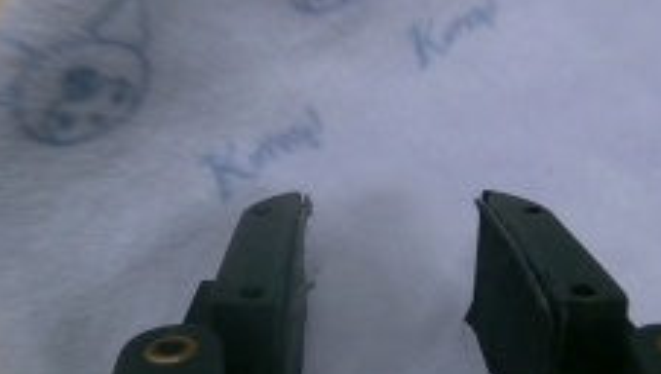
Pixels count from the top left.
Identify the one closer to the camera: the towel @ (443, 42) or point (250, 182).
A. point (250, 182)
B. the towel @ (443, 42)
A
